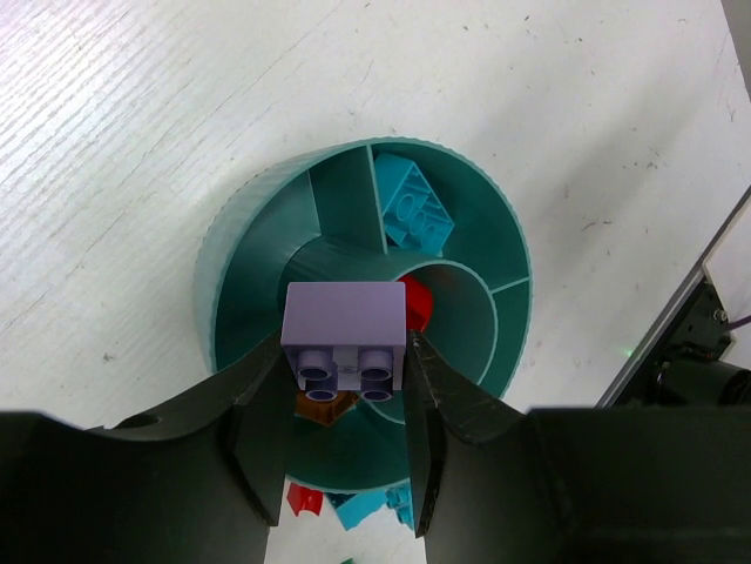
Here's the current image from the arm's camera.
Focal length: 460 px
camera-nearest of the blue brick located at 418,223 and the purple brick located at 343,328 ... The purple brick.
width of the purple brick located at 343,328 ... 3 centimetres.
